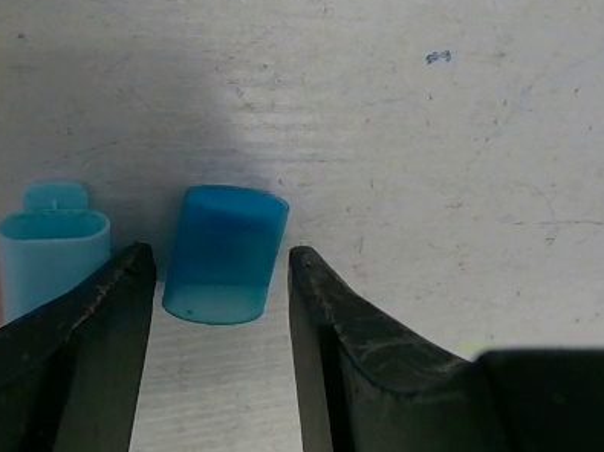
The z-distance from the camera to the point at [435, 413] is 4.3 centimeters.
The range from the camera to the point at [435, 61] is 15.0 centimeters.
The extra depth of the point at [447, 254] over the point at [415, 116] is 2.8 centimeters.
